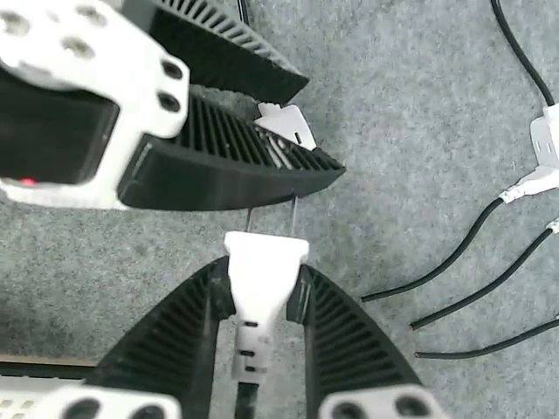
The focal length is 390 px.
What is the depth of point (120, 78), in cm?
7.4
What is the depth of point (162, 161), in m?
0.08
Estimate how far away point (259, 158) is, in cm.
10.6
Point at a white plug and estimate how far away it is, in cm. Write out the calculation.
Location: (261, 297)
Edges: (250, 382), (267, 235)
Apparent size = sqrt((267 - 250)^2 + (382 - 235)^2) = 148 px
True size: about 4.6 cm
Depth = focal length * true size / apparent size = 390 * 4.6 / 148 = 12.1 cm
